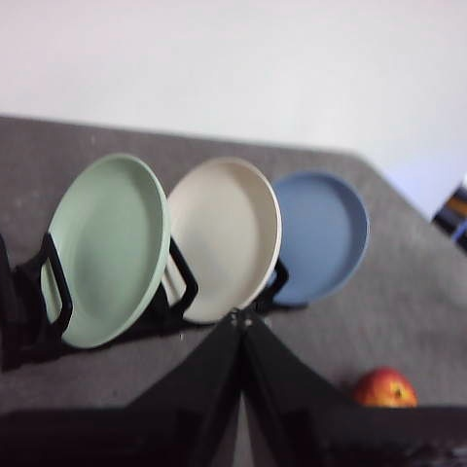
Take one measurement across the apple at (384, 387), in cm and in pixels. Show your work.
Actual size ≈ 6.6 cm
Edge pixels: (355, 387), (413, 387)
Apparent size = 413 - 355 = 58 px
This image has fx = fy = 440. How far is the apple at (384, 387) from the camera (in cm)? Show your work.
Depth = focal length * actual size / apparent size = 440 * 6.6 / 58 = 50.1 cm
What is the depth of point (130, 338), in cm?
49.7
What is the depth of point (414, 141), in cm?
125.5
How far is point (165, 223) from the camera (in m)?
0.405
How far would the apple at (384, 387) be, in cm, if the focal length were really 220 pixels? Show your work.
Depth = focal length * actual size / apparent size = 220 * 6.6 / 58 = 25.0 cm
